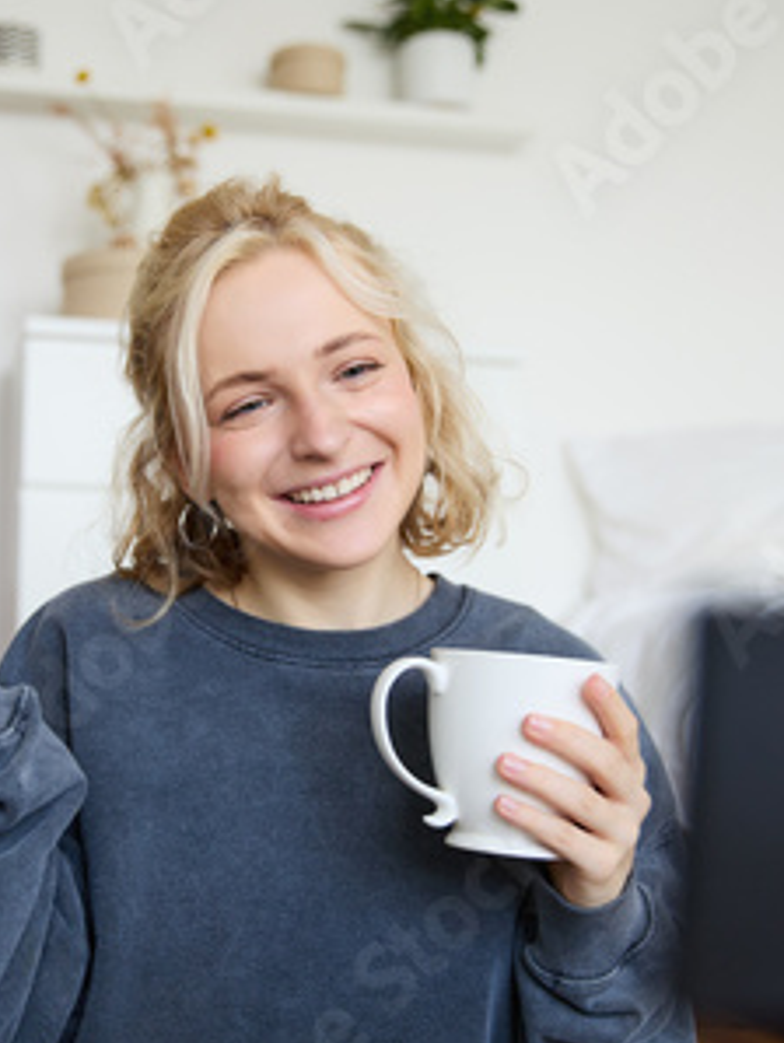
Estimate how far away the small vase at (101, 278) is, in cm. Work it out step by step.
Edge pixels: (60, 282), (135, 282)
True size ≈ 13.8 cm
Size in pixels = 135 − 60 = 75 px
Focal length ≈ 1520 px
Distance from the camera = focal length × true size ÷ size in pixels = 1520 × 13.8 ÷ 75 = 279.7 cm
